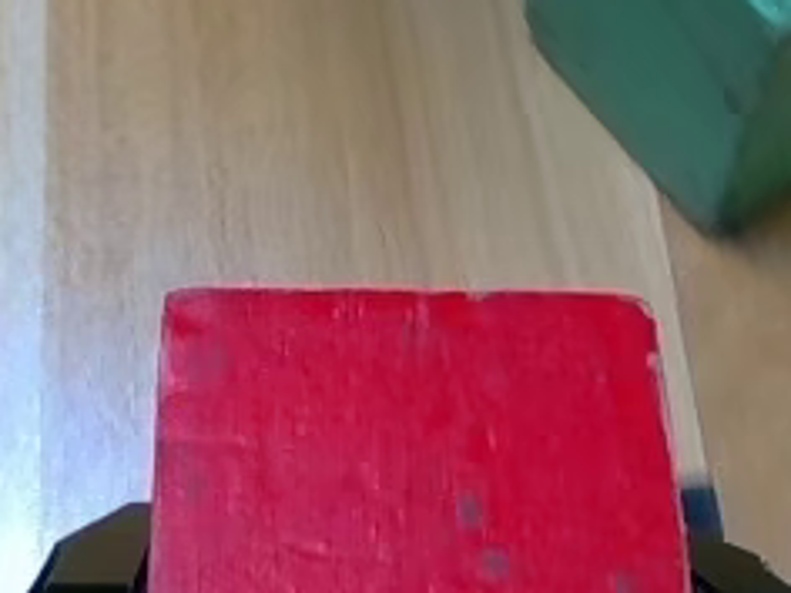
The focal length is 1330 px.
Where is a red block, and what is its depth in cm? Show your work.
Pixel: (427, 547)
Endpoints: (149, 576), (688, 576)
Size in the image = 688 − 149 = 539 px
Actual size ≈ 4.4 cm
Depth = focal length × actual size / size in the image = 1330 × 4.4 / 539 = 10.9 cm
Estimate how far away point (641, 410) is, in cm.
11.5
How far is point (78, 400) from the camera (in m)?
0.174
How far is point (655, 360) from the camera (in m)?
0.118
